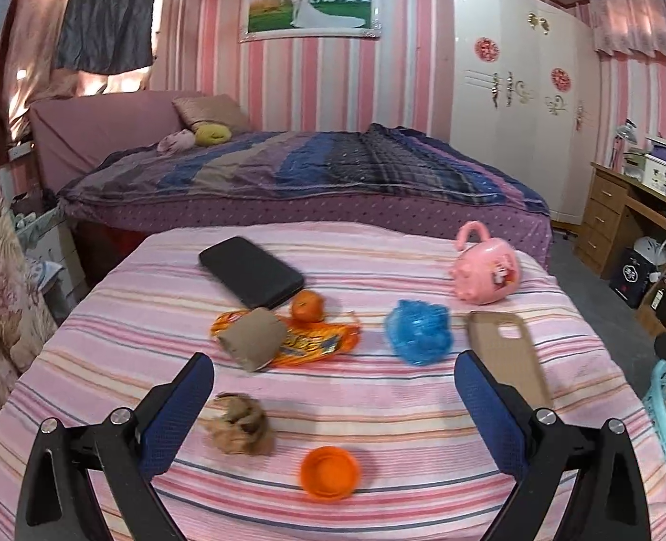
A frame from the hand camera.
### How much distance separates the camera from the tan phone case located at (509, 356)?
25.7 centimeters

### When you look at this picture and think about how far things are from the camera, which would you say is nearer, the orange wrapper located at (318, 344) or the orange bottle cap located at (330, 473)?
The orange bottle cap

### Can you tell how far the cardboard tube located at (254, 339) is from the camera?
25.3 centimeters

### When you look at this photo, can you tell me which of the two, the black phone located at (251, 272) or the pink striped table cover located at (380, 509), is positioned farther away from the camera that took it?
The black phone

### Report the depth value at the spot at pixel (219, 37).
207.7 centimeters

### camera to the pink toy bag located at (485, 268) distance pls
31.0 centimeters

